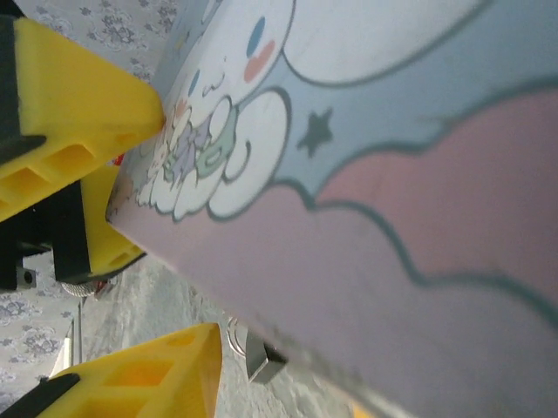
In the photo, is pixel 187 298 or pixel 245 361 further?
pixel 187 298

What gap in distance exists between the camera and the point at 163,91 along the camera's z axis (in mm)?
126

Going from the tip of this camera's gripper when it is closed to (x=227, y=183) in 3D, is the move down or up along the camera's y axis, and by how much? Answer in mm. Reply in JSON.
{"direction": "up", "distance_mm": 40}

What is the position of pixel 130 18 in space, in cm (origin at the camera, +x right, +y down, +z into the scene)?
(-23.6, -30.1, 53.1)

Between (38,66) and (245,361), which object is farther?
(245,361)

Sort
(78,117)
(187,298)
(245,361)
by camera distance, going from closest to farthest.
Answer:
1. (78,117)
2. (245,361)
3. (187,298)

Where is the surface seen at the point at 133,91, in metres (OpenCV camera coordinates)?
(-0.044, -0.036, 0.102)

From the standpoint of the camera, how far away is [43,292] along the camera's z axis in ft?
1.79

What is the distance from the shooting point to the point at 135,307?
1.029 feet

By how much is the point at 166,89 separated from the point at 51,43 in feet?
0.13

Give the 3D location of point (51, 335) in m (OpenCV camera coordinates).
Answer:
(-0.382, 0.212, 0.564)

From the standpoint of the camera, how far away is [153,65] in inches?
22.05

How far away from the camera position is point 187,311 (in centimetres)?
22.3

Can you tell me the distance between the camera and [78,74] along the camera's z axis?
0.09 metres

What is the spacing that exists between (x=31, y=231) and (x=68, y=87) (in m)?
0.10

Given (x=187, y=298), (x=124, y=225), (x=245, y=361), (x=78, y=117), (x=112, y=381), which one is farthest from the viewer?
(x=187, y=298)

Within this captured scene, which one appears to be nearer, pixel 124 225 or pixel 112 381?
pixel 112 381

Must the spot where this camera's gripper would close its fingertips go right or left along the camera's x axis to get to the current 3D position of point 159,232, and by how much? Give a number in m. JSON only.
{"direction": "left", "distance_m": 0.030}

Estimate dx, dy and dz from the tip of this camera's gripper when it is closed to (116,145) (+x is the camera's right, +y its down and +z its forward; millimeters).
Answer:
(-49, -54, 6)

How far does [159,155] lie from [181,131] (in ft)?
0.04

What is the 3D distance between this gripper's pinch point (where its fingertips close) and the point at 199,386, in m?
0.03

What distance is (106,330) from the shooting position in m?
0.37

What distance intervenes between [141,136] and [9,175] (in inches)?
1.37

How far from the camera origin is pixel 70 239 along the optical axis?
0.16m

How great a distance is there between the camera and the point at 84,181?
170 mm

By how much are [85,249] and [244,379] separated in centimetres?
9.6

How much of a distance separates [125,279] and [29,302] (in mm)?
294
